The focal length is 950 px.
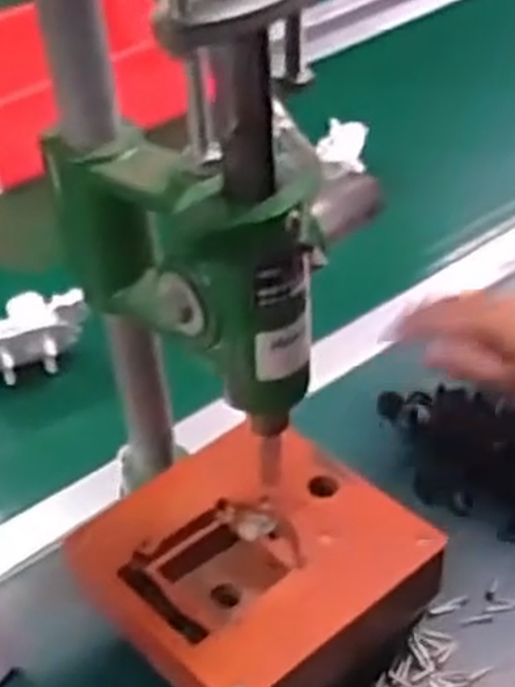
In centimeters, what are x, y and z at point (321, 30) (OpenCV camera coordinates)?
(7.5, -36.3, 122.5)

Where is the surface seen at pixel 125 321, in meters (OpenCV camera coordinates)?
(-0.067, -0.009, 0.491)

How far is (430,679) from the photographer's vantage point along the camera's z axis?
49.9 cm

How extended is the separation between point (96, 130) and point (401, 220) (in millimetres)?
953

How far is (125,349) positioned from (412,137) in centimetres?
87.5

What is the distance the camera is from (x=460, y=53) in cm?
127.9

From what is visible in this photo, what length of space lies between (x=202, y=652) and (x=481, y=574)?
191 millimetres

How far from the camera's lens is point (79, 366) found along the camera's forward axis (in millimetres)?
726

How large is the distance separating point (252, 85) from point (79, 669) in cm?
35.3

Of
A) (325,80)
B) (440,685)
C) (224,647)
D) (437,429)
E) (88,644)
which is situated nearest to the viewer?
(224,647)

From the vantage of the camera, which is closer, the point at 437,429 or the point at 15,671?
the point at 15,671

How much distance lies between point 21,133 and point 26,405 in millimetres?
353

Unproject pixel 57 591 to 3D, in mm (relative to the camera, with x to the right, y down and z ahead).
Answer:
(-124, 153, 565)

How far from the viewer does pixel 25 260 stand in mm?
1022

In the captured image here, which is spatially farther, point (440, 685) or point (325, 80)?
point (325, 80)

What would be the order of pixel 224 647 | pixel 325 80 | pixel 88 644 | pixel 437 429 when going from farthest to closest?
pixel 325 80, pixel 437 429, pixel 88 644, pixel 224 647

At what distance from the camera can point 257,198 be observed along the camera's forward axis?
15.01 inches

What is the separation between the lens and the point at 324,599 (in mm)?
466

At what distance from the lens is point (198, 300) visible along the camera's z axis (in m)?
0.412

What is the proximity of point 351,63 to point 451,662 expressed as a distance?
881 millimetres

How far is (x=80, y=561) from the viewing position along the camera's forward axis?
0.513 m

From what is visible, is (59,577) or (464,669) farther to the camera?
(59,577)

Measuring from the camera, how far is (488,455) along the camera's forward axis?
0.622 m
